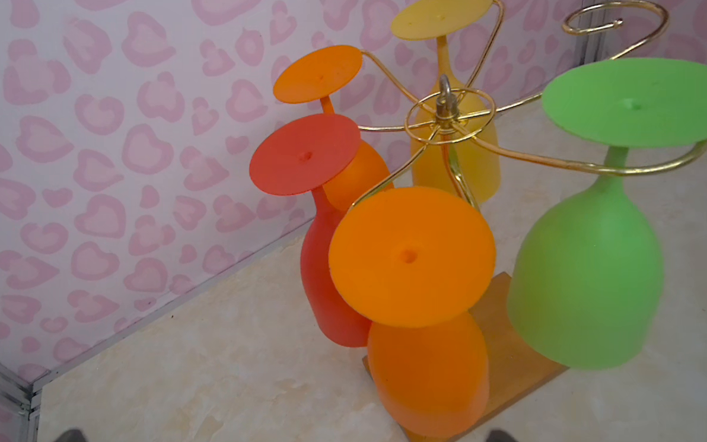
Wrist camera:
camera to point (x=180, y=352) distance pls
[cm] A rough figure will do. 58cm
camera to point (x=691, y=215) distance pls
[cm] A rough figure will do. 59cm
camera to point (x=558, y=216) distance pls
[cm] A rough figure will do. 28cm
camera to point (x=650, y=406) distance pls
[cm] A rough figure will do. 45cm
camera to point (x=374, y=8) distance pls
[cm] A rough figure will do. 61cm
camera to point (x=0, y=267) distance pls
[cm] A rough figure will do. 50cm
